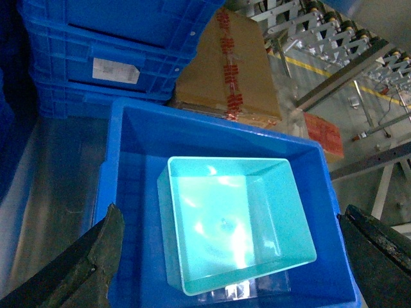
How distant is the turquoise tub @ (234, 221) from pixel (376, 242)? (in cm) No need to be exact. 56 cm
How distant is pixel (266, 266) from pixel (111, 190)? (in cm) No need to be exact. 39 cm
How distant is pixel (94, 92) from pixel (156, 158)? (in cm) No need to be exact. 21 cm
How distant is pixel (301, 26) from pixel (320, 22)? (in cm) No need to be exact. 9 cm
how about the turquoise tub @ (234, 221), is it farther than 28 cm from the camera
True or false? True
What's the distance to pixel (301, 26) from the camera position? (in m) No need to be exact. 1.14 m
